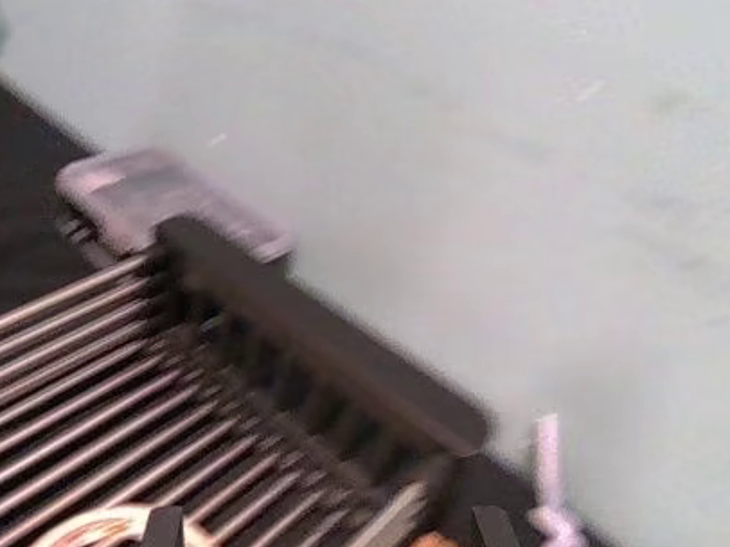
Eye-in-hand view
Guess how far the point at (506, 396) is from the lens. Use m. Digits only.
0.414
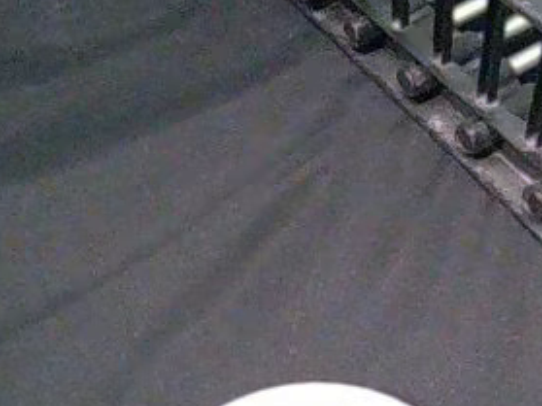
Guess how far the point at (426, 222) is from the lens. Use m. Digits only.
0.237
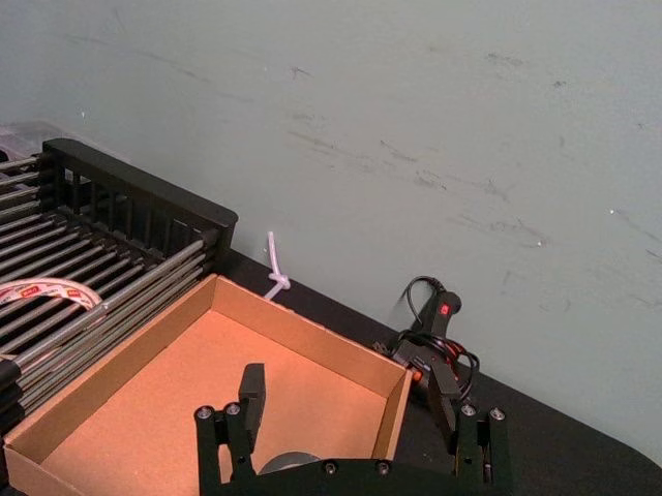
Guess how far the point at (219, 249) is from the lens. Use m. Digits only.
0.375
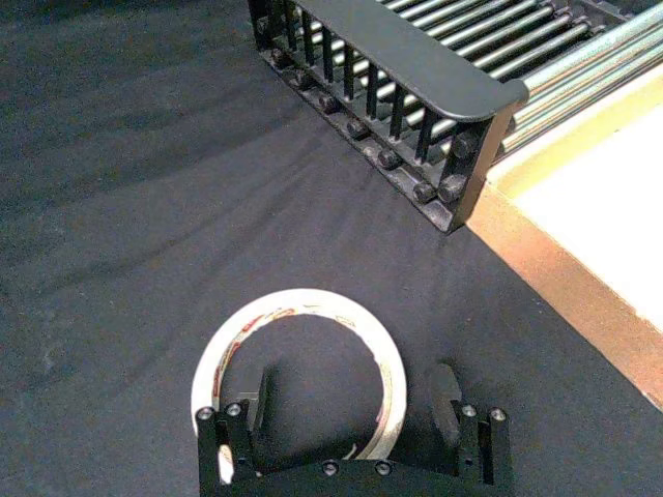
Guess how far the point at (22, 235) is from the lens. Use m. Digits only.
0.241
